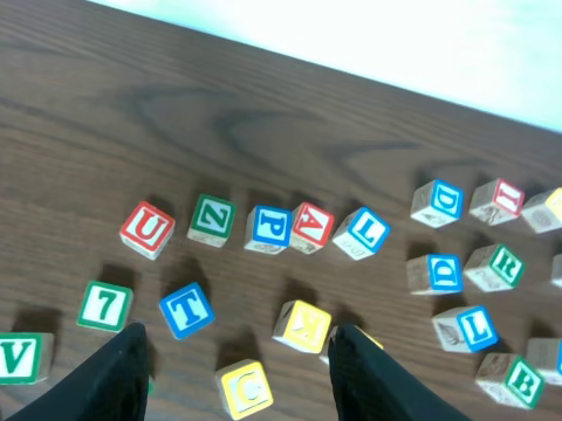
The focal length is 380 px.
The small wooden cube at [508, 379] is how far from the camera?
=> About 30.0 cm from the camera.
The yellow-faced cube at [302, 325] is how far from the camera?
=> About 27.9 cm from the camera.
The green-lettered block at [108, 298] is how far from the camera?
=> About 25.8 cm from the camera.
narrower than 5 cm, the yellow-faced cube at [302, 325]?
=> yes
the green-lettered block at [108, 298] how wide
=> roughly 3.0 cm
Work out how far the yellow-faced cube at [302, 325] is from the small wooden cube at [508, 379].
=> My estimate is 17.7 cm.
